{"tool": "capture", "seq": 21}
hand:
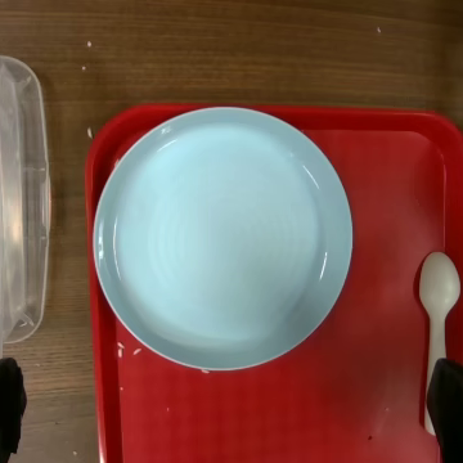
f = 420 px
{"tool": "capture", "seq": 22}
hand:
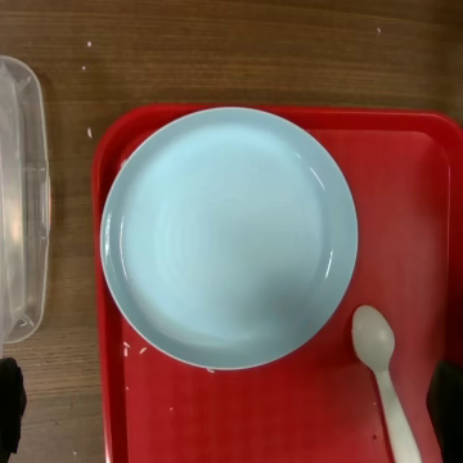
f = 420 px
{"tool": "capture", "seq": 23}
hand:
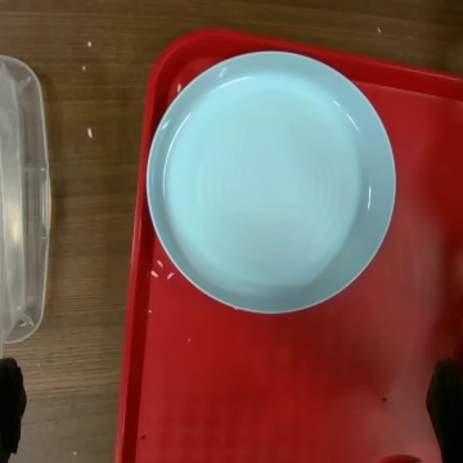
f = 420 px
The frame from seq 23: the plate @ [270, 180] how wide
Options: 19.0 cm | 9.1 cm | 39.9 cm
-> 19.0 cm
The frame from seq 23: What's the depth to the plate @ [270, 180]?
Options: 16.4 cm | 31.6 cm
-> 31.6 cm
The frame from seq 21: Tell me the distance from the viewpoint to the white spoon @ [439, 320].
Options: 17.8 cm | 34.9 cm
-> 34.9 cm
